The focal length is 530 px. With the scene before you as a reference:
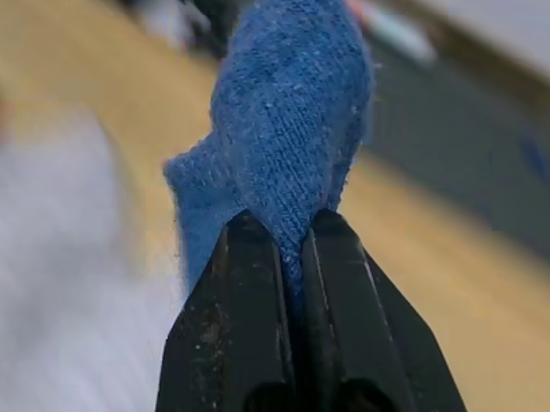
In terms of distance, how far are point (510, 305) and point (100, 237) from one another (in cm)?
15.6

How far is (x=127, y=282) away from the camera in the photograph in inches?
7.70

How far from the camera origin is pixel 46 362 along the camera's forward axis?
0.181 metres

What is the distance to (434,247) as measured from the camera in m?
0.212

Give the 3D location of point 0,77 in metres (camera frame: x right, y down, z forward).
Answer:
(-0.128, -0.060, 0.231)

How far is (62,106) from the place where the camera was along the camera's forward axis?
0.742 ft

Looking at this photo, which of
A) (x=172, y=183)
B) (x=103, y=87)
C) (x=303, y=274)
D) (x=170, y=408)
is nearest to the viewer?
(x=170, y=408)

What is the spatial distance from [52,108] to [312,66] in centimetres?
16.9

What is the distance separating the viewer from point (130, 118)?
229 mm

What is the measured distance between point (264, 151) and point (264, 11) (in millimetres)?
30

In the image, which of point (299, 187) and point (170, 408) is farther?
point (299, 187)

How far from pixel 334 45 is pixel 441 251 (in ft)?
0.448

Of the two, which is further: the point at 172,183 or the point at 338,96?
the point at 172,183

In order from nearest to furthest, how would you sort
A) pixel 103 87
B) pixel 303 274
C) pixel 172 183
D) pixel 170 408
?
pixel 170 408 → pixel 303 274 → pixel 172 183 → pixel 103 87

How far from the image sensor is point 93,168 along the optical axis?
0.209 meters

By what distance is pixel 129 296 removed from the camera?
193 millimetres

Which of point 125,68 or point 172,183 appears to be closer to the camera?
point 172,183

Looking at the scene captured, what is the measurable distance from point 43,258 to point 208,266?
13.6 cm

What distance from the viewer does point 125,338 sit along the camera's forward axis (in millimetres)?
185

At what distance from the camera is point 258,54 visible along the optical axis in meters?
0.097

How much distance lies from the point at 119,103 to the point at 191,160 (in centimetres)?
12.8

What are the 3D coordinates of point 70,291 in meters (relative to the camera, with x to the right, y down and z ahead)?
(-0.075, 0.031, 0.190)

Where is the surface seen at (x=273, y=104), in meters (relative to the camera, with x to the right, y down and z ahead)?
(0.000, -0.018, 0.092)
